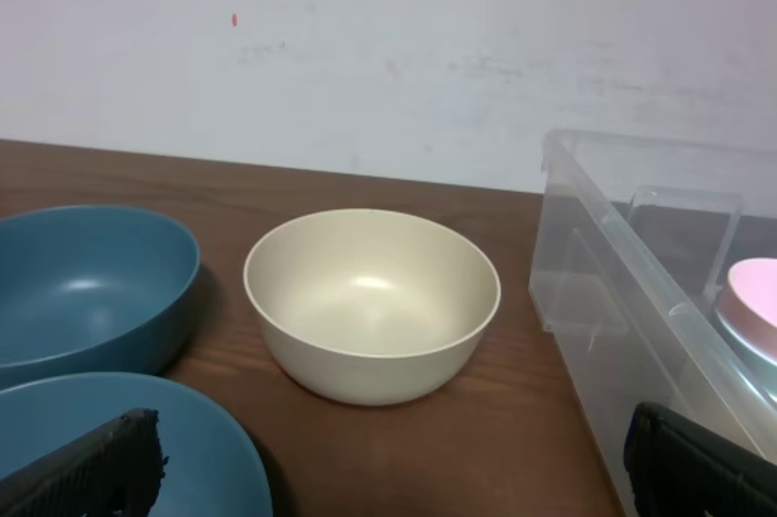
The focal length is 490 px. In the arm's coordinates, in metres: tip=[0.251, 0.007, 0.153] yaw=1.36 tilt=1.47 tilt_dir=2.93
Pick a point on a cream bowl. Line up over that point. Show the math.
Cream bowl: at (372, 286)
Where the gripper would land: below the picture
Gap right in the picture ≈ 0.006 m
Gap up in the picture ≈ 0.264 m
Picture right, in the arm's axes = (cos(yaw), sin(yaw)) = (cos(1.36), sin(1.36)) = (0.209, 0.978)
Picture up, in the arm's axes = (-sin(yaw), cos(yaw)) = (-0.978, 0.209)
Move = gap right × picture right + gap up × picture up = 0.006 × (0.209, 0.978) + 0.264 × (-0.978, 0.209) = (-0.257, 0.061) m
New position = tip + move = (0.251, 0.007) + (-0.257, 0.061) = (-0.006, 0.068) m
Distance to move = √((-0.257)² + 0.061²) = 0.264 m
Already lined up (within 0.02 m)? 0.264 ≥ 0.02, so no
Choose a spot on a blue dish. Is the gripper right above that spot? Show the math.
Blue dish: at (45, 295)
Where the gripper would land: below the picture
Gap right in the picture ≈ -0.236 m
Gap up in the picture ≈ 0.224 m
Picture right, in the arm's axes = (cos(yaw), sin(yaw)) = (cos(1.36), sin(1.36)) = (0.209, 0.978)
Picture up, in the arm's axes = (-sin(yaw), cos(yaw)) = (-0.978, 0.209)
Move = gap right × picture right + gap up × picture up = -0.236 × (0.209, 0.978) + 0.224 × (-0.978, 0.209) = (-0.268, -0.184) m
New position = tip + move = (0.251, 0.007) + (-0.268, -0.184) = (-0.017, -0.177) m
Distance to move = √((-0.268)² + (-0.184)²) = 0.325 m
Lined up (within 0.02 m)? 0.325 ≥ 0.02, so no
